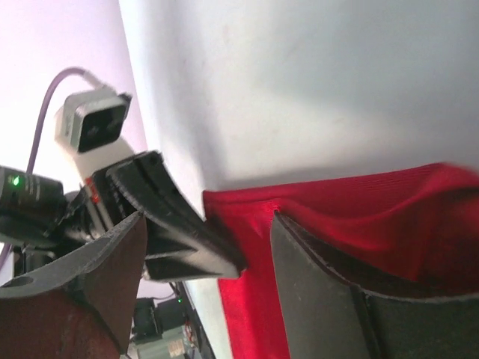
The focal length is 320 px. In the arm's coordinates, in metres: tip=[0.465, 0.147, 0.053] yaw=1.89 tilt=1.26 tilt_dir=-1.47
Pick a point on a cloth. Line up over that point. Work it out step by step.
Cloth: pixel (427, 221)
Where the gripper would land: (273, 201)
Offset right in the image ≈ 0.064 m
Offset up in the image ≈ 0.047 m, after correcting for the viewing angle (in raw pixels, the point is below the landing spot)
Image right, in the arm's axes = (cos(yaw), sin(yaw)) = (cos(1.89), sin(1.89)) = (-0.314, 0.949)
Image up, in the arm's axes = (-sin(yaw), cos(yaw)) = (-0.949, -0.314)
Move = offset right × image right + offset up × image up = 0.064 × (-0.314, 0.949) + 0.047 × (-0.949, -0.314) = (-0.065, 0.046) m
Target = tip + move = (0.465, 0.147) + (-0.065, 0.046) = (0.400, 0.193) m
Distance to move = √((-0.065)² + 0.046²) = 0.080 m
Already lined up (within 0.02 m)? 0.080 ≥ 0.02, so no
